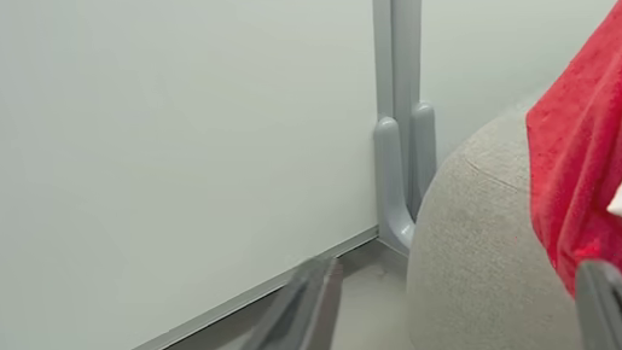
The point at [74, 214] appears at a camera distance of 585 millimetres.
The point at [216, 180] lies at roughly 661 millimetres from the camera.
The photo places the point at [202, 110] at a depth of 625 millimetres.
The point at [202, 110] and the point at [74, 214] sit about 152 millimetres from each other.
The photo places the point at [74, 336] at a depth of 626 millimetres.
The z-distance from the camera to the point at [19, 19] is 510 millimetres.
